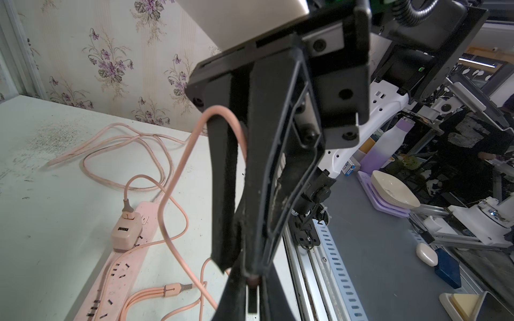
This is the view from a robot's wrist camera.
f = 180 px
[INFO] gripper advance to level with the pink power strip: 3.8 inches
[INFO] the pink power strip lateral position vs fingertips: left 7.3 inches
